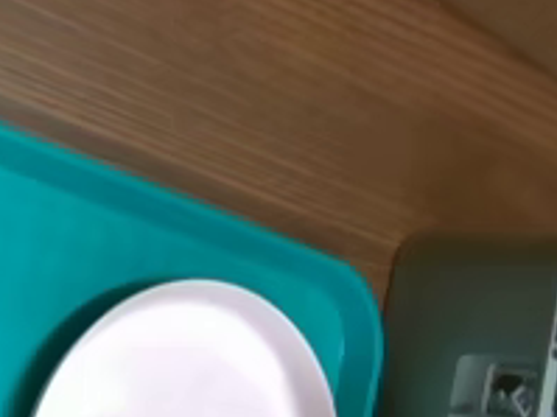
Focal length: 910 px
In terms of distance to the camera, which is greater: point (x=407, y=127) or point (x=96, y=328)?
point (x=407, y=127)
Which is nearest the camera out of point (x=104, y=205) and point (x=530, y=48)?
point (x=104, y=205)
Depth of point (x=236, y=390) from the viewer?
about 0.472m
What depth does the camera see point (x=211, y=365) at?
about 0.463m
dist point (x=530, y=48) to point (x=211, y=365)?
about 0.327m
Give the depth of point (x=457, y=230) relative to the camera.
about 0.612m
